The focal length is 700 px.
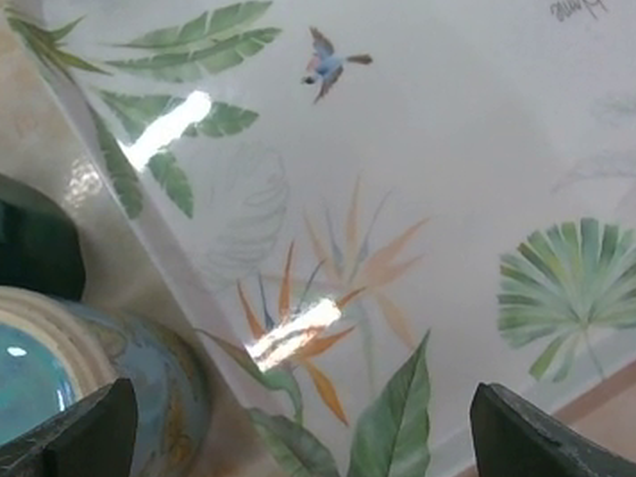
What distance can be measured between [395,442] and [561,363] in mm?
76

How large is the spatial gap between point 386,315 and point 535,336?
62mm

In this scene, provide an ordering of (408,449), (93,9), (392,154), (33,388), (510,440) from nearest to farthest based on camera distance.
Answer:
1. (510,440)
2. (33,388)
3. (408,449)
4. (392,154)
5. (93,9)

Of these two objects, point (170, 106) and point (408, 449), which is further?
point (170, 106)

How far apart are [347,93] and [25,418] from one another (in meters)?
0.192

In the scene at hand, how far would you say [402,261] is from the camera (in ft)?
0.982

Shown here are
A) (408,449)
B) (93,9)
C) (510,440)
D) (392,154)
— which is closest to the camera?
(510,440)

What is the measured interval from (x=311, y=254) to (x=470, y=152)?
3.19 inches

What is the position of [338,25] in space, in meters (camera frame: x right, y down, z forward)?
(0.009, -0.094, 0.320)

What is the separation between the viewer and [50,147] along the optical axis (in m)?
0.327

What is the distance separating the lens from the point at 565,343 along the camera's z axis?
0.942 ft

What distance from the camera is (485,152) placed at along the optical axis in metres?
0.304

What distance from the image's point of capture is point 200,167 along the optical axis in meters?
0.315

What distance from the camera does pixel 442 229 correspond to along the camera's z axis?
30.0 cm

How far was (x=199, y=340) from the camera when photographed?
0.998 ft

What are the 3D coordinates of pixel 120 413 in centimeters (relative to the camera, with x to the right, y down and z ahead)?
(-3.9, 3.4, 13.4)

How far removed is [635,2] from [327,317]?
0.190 meters

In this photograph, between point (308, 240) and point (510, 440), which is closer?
point (510, 440)

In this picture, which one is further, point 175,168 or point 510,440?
point 175,168

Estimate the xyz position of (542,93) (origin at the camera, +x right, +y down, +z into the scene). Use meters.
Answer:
(0.096, -0.062, 0.307)

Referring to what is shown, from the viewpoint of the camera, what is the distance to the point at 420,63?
0.314 meters

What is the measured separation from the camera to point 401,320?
295 mm

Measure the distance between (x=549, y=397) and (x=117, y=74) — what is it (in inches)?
9.35
